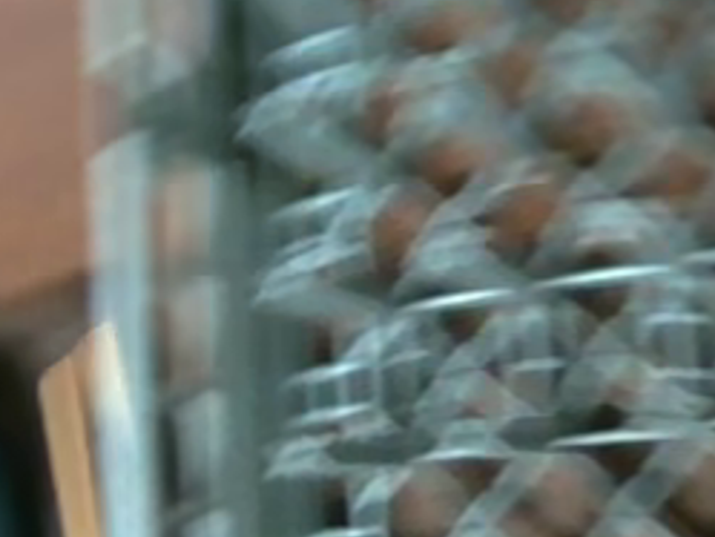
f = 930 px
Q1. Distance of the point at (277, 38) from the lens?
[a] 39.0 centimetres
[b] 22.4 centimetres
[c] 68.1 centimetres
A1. a

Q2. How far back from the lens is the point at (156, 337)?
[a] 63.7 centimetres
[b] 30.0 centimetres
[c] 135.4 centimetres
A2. b

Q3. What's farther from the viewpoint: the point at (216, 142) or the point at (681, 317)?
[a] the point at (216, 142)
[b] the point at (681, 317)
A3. a

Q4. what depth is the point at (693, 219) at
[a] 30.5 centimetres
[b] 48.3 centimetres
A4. a

